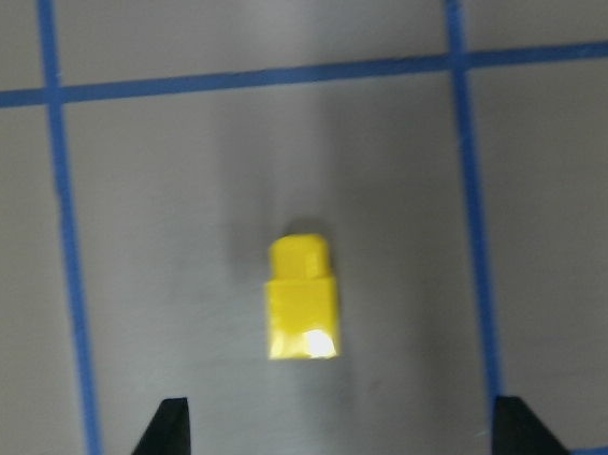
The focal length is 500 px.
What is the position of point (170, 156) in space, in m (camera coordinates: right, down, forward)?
(-0.078, -0.042, 0.291)

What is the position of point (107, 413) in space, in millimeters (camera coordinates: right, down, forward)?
(-117, 112, 299)

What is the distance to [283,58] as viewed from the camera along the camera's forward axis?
28.6cm

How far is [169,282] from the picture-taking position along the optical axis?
0.294 m

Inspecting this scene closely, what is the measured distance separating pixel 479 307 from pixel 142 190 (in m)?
0.209

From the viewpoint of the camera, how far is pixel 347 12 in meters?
0.284

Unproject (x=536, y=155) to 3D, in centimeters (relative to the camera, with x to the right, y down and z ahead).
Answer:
(13.4, -4.2, 28.5)

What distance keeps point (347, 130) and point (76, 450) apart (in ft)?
0.822

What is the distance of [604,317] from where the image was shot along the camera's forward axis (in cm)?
28.8

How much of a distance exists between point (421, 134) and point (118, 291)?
20.0 cm

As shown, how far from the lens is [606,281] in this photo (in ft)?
0.941

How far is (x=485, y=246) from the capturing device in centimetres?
28.7

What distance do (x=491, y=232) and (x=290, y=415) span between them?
0.160 m

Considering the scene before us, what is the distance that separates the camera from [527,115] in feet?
0.932

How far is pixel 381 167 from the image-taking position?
288 millimetres

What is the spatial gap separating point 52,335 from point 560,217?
307mm

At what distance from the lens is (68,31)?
0.289 m

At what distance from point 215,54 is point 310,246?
0.125m
